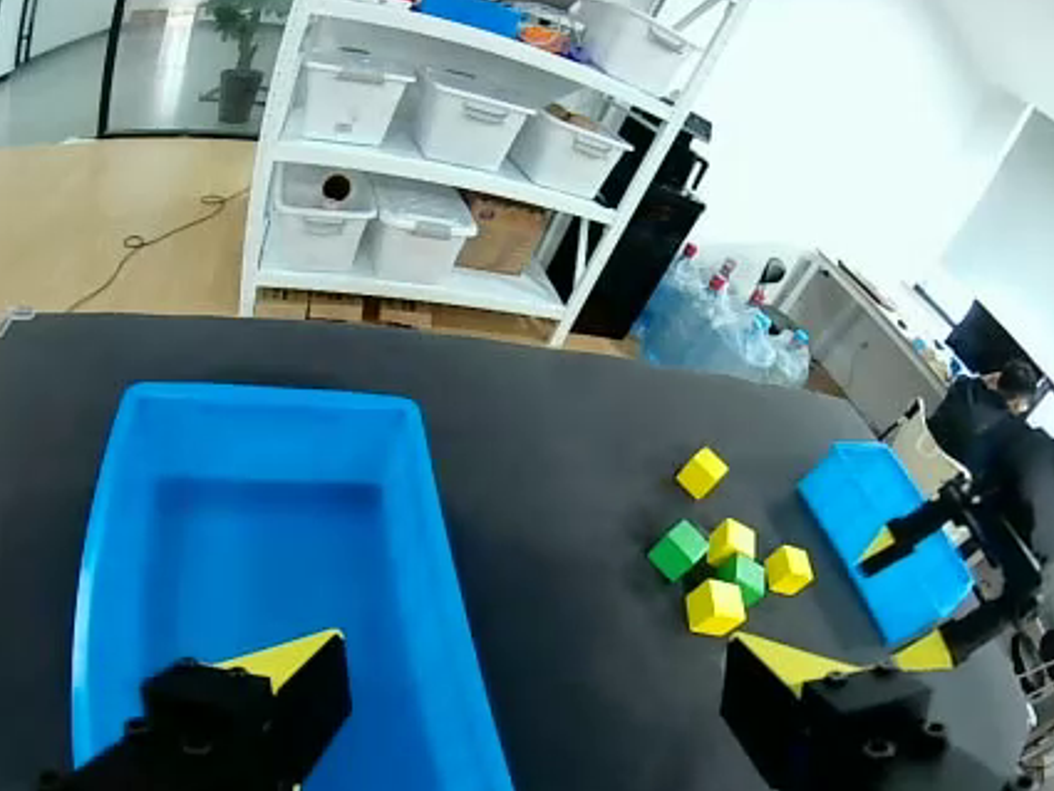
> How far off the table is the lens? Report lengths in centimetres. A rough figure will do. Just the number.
27
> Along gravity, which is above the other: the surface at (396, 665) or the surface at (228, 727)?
surface at (228, 727)
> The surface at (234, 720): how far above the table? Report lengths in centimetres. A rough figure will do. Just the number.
19
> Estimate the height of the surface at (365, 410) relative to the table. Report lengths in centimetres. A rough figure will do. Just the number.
7
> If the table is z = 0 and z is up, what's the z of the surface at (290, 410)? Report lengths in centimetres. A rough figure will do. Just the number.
6
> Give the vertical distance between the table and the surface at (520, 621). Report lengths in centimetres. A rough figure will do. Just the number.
0
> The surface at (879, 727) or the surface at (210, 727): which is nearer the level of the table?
surface at (210, 727)
